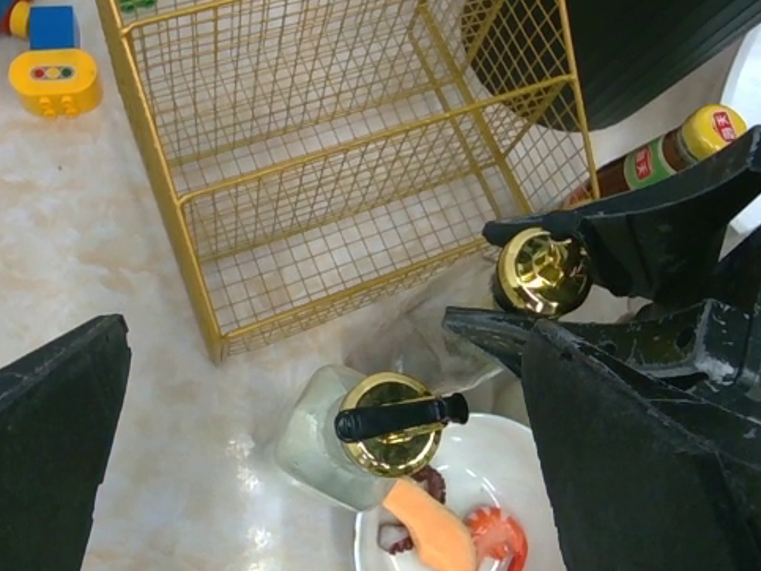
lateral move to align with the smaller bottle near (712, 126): Right by 21.8 centimeters
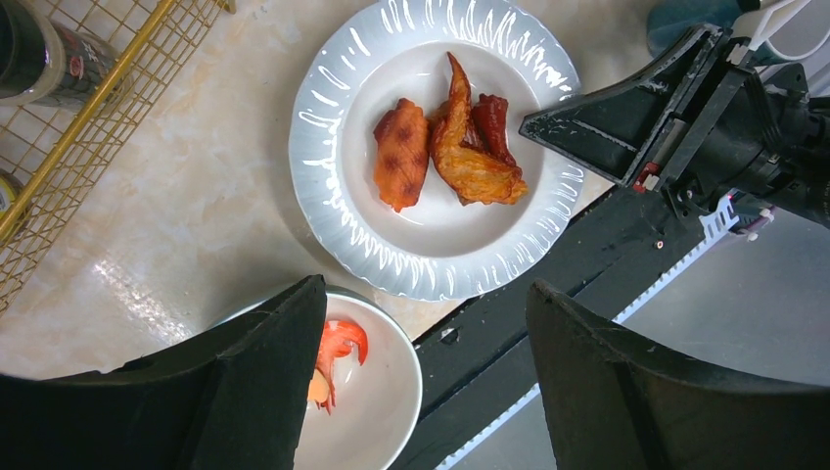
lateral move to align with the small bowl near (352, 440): Left by 5.1 centimeters
